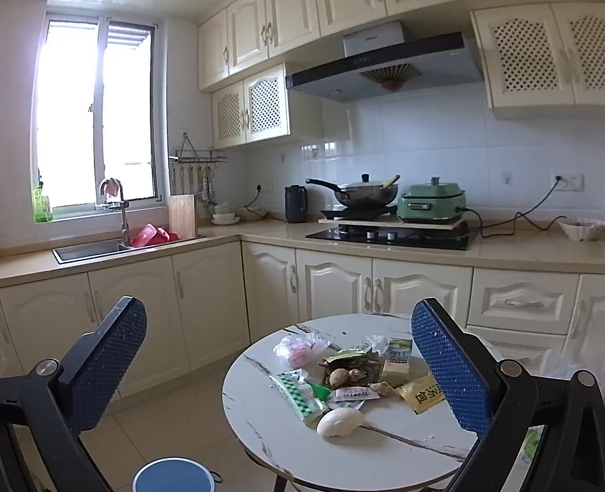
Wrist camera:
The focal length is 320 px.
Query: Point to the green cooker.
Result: (432,202)
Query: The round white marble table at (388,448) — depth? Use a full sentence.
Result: The round white marble table at (388,448) sits 0.36 m from the camera.
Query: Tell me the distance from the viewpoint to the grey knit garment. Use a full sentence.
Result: This image doesn't seem to have a grey knit garment in it.
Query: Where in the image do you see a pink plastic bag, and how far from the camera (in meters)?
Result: (298,348), 0.59 m
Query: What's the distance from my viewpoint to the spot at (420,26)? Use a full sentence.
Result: The spot at (420,26) lies at roughly 1.05 m from the camera.
